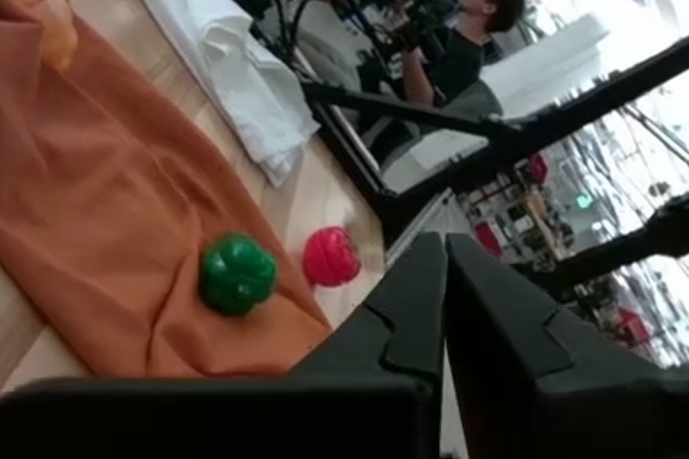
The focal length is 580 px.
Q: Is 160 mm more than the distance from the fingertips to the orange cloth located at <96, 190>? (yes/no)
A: no
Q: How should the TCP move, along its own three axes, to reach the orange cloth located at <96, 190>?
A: left 176 mm / down 65 mm / forward 190 mm
